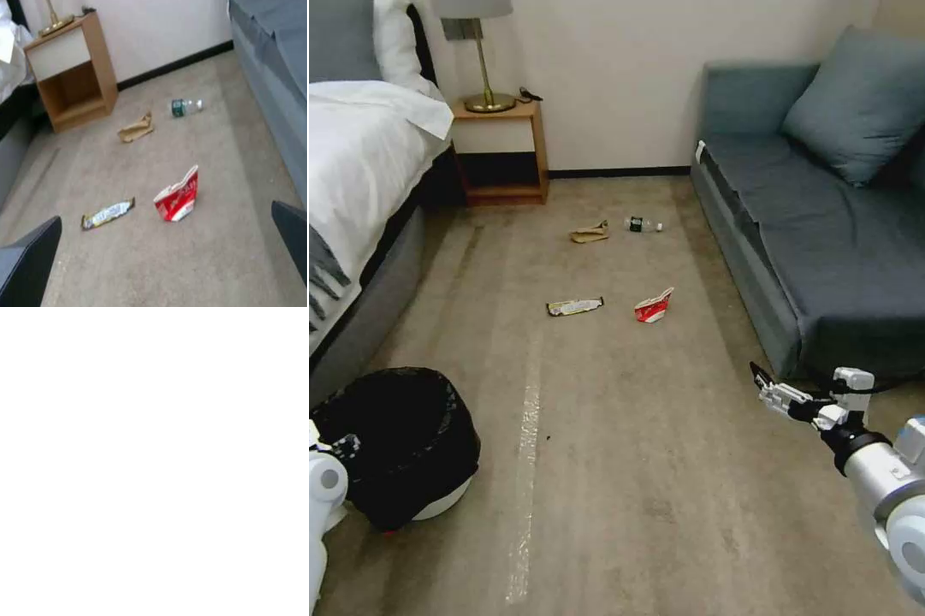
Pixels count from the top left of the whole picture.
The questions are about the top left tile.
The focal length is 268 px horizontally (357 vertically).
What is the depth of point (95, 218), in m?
0.97
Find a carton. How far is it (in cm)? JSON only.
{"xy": [177, 198], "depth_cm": 82.9}
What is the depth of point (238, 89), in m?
1.32
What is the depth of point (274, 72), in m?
0.68
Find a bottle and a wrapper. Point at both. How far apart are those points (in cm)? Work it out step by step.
Bottle: pixel (186, 106), depth ~ 131.0 cm
Wrapper: pixel (106, 213), depth ~ 97.1 cm
Difference in the image plane ~ 50.0 cm
Depth difference = 131.0 - 97.1 = 33.9 cm
Distance = sqrt(difference in the image plane**2 + depth difference**2) = sqrt(50.0**2 + 33.9**2) = 60.4 cm
